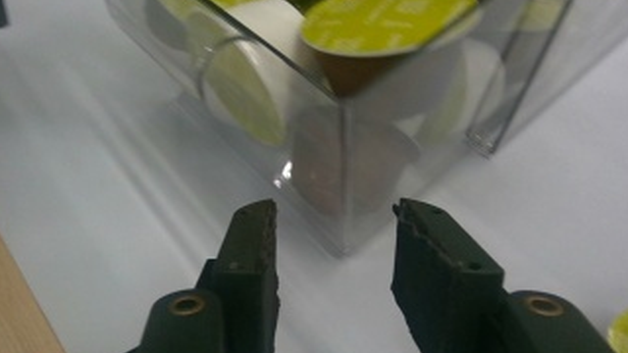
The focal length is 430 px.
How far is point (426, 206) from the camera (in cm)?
9.8
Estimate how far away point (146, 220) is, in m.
0.203
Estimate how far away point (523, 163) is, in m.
0.205
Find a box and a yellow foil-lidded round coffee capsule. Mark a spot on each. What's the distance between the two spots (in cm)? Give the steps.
Box: pixel (336, 75), depth ≈ 12.6 cm
Yellow foil-lidded round coffee capsule: pixel (379, 18), depth ≈ 12.6 cm
Offset in the image plane ≈ 2.2 cm
Depth offset = 12.6 − 12.6 = 0.0 cm
Total distance = √(offset in the image plane² + depth offset²) = √(2.2² + 0.0²) = 2.2 cm
